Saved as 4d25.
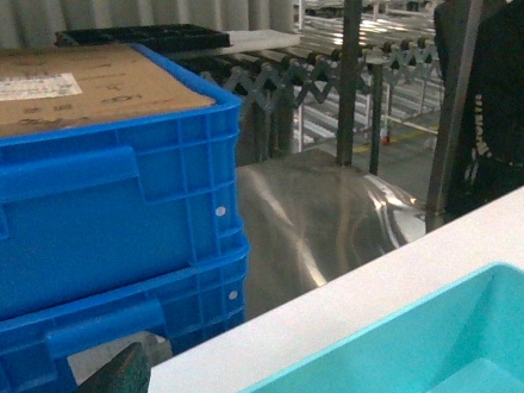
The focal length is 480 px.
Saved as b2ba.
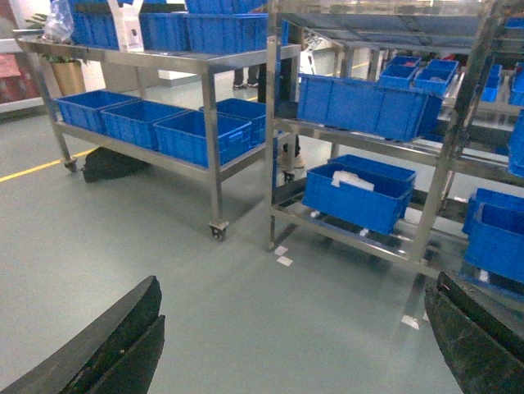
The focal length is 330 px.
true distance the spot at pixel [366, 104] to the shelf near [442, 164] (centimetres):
32.6
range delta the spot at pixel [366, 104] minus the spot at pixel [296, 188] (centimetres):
-58.1
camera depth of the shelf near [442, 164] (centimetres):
101.2
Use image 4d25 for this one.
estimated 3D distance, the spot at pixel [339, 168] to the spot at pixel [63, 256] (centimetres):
118.1
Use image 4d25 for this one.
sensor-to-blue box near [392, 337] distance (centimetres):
32.4
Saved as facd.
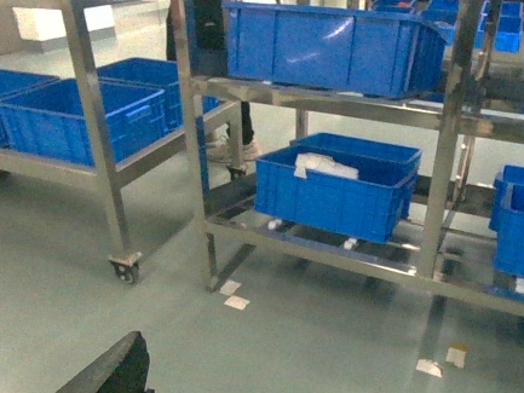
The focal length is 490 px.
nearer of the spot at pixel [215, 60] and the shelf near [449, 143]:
shelf near [449, 143]
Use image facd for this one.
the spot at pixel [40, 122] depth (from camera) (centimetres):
152.2
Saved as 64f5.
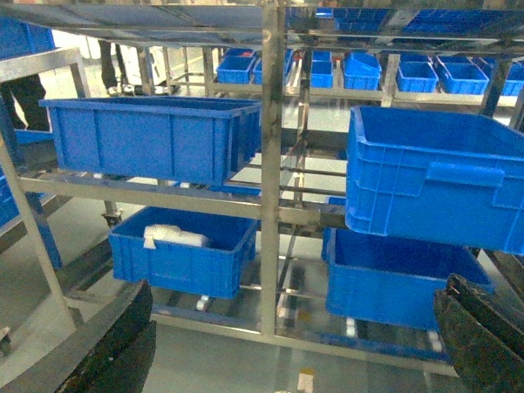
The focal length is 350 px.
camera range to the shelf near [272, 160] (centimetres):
70.0
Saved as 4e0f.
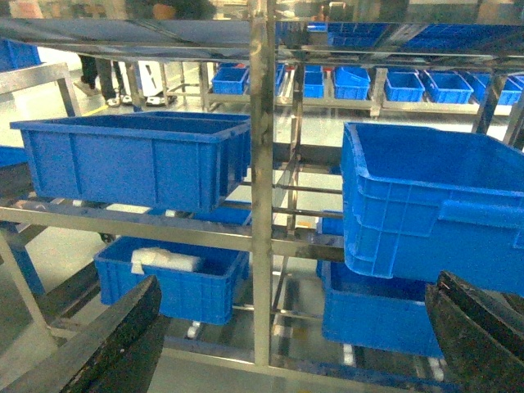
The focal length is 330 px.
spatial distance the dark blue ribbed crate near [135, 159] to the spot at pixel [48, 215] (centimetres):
24.0
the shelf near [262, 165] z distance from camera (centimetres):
56.7
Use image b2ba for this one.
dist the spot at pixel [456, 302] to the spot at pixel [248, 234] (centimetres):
170.4
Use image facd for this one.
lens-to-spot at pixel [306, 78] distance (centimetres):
115.5
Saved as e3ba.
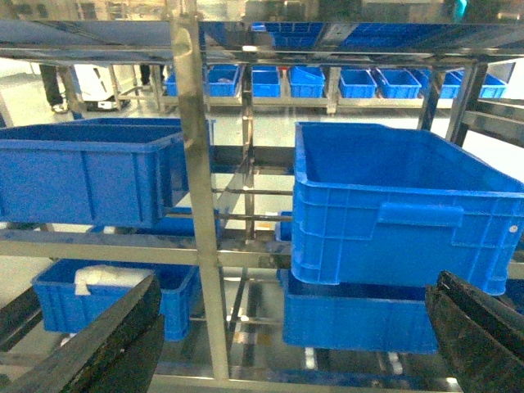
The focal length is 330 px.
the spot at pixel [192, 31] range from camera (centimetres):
43.3
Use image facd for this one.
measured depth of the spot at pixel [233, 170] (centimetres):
218.1
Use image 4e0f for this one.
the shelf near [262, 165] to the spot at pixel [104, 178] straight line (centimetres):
38.4
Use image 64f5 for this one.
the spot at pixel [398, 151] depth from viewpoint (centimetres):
53.7
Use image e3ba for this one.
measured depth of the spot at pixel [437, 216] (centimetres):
42.0
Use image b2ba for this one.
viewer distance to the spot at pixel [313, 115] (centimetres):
126.6
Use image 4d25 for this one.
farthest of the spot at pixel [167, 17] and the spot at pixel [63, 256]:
spot at pixel [167, 17]
